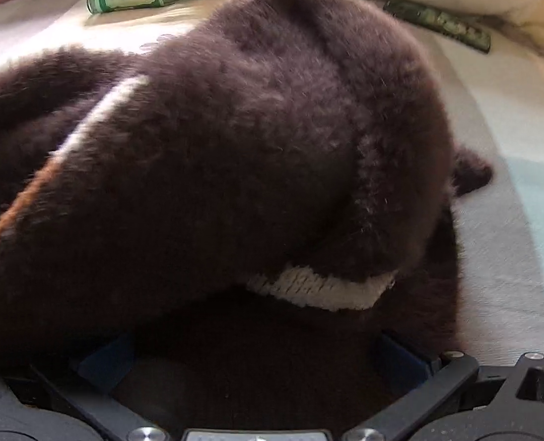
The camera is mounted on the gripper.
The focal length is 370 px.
Camera distance of pixel 508,147 (centimeters)?

27.2

How much greater is the camera distance to pixel 375,37 than to pixel 11,347 (centimeters)?

4.6

Report the point-to-point distance between pixel 535,249 and pixel 508,147. Answer in centimeters.

10.8

depth check: pixel 535,249 beyond pixel 178,258?

Yes

Tell me the distance between the camera and pixel 386,137. Answer in centimeters.

10.6

What's the z-distance of pixel 421,162 from the camera (centimeters)?

10.6

